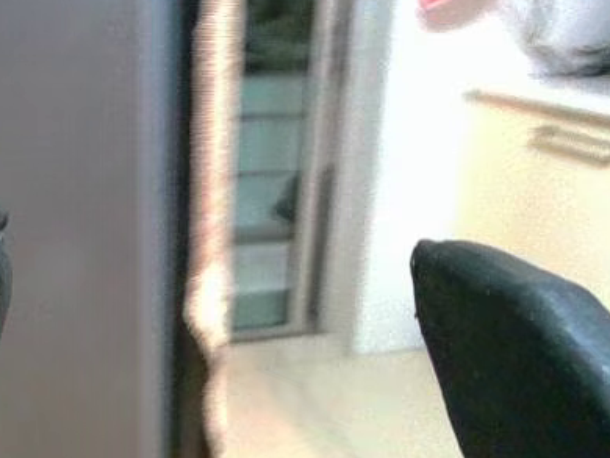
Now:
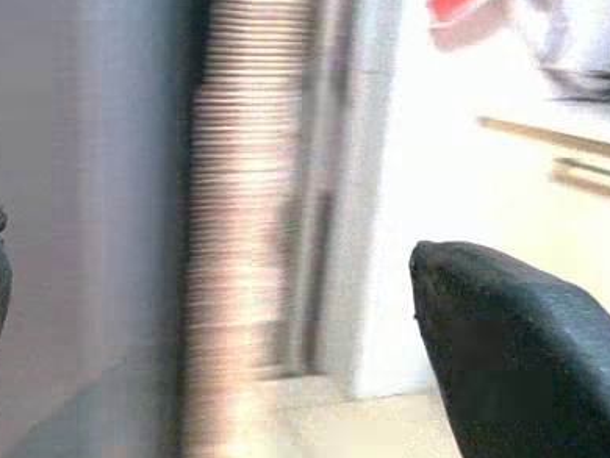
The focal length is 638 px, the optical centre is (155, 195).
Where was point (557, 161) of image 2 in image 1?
[539, 131]
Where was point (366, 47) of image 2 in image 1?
[364, 29]
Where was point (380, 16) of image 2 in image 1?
[376, 0]
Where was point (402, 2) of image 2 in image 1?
out of view
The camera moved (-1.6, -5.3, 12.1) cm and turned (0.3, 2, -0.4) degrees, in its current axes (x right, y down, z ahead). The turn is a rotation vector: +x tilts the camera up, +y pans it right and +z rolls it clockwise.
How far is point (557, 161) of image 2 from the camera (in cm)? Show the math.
In image 1: (539, 131)
Lens distortion: small
Corrected for the turn = (539, 131) rotated by (-0.3, -2, 0.4) degrees = (510, 138)
Shift in x = 510 - 557 = -47 px
Pixels from centre = 510 - 155 = 355 px
Depth = (focal length * move right - pixels from centre * move ahead) / shift = (638 * (-1.6) - 355 * 12.1) / (-47) = (-1020.8 - 4295.5) / (-47) = -5316.3 / (-47) = 113.1 cm
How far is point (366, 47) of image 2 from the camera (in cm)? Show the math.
In image 1: (364, 29)
Lens distortion: small
Corrected for the turn = (364, 29) rotated by (-0.3, -2, 0.4) degrees = (340, 36)
Shift in x = 340 - 366 = -26 px
Pixels from centre = 340 - 155 = 185 px
Depth = (focal length * move right - pixels from centre * move ahead) / shift = (638 * (-1.6) - 185 * 12.1) / (-26) = (-1020.8 - 2238.5) / (-26) = -3259.3 / (-26) = 125.4 cm
